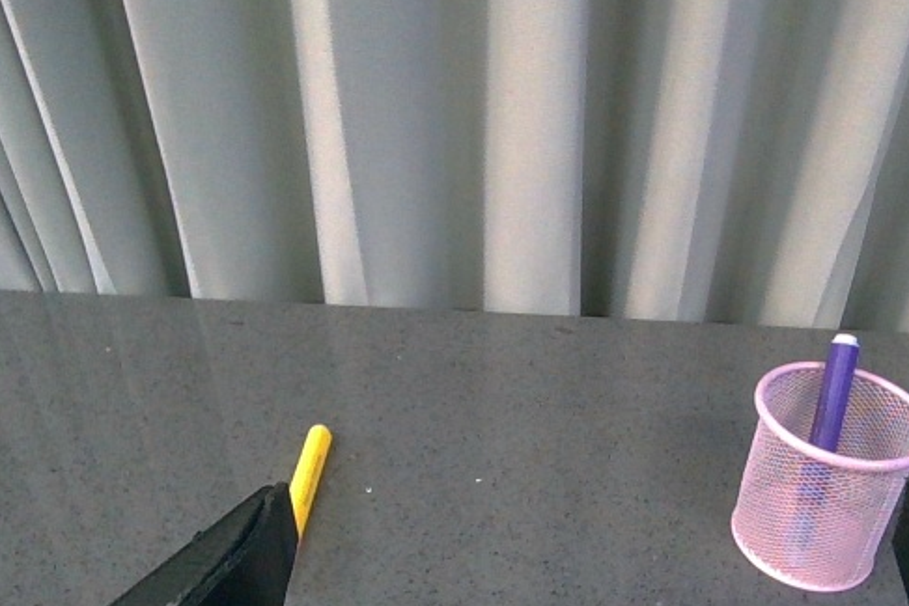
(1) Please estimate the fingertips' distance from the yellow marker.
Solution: About 15.0 inches.
